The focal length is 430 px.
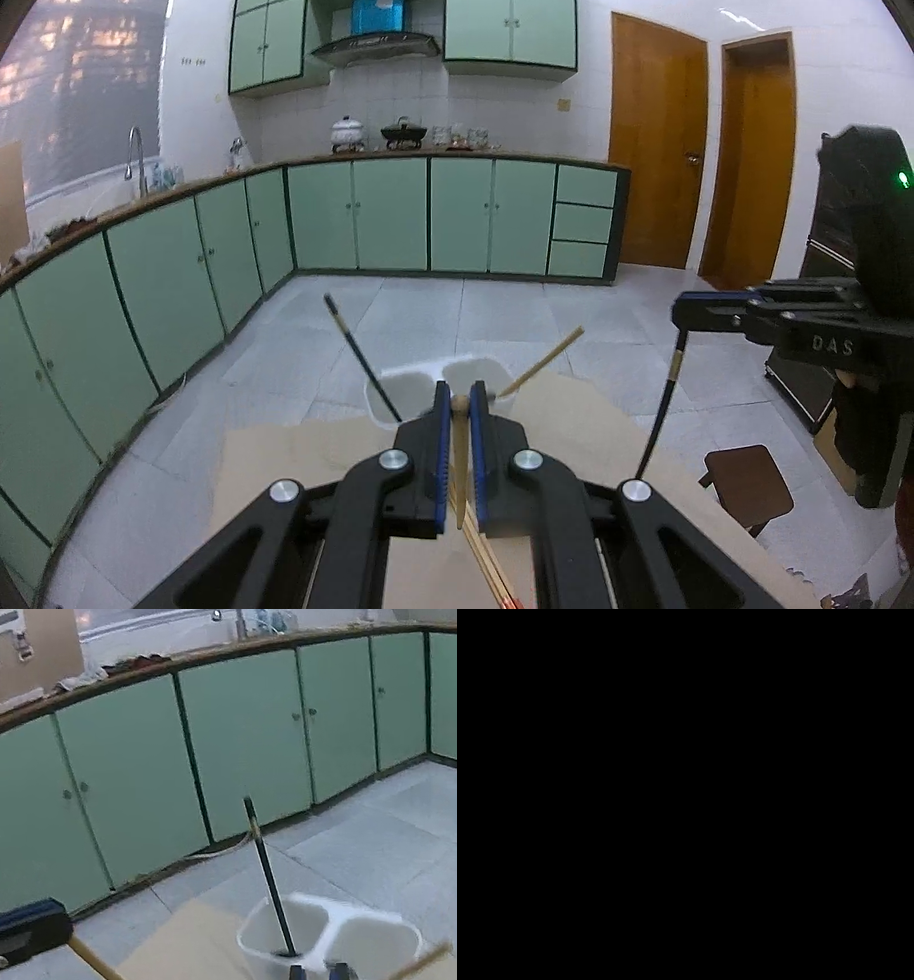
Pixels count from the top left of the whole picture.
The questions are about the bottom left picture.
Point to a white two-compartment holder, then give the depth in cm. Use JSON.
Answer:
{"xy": [268, 959], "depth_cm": 32.6}

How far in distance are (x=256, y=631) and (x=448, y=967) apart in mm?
2004

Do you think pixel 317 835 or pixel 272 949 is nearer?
pixel 272 949

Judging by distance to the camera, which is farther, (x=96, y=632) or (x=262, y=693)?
(x=96, y=632)

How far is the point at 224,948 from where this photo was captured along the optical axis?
1.705 feet

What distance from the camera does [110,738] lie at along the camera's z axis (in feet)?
4.635

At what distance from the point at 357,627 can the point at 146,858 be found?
1.394m

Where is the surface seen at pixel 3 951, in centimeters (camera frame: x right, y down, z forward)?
(-10.2, 6.2, 16.3)

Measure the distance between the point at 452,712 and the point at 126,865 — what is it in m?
1.756

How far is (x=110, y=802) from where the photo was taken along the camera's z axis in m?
1.471

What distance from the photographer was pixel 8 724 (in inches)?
48.36

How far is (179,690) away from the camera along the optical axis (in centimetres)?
148.5

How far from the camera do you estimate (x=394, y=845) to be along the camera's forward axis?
155.5 cm

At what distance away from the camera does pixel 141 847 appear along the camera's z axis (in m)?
1.572

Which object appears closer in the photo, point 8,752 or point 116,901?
point 8,752

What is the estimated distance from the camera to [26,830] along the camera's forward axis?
4.400 ft

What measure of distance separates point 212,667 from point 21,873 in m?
0.973

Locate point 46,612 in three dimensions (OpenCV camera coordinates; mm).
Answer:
(-680, -672, 1375)
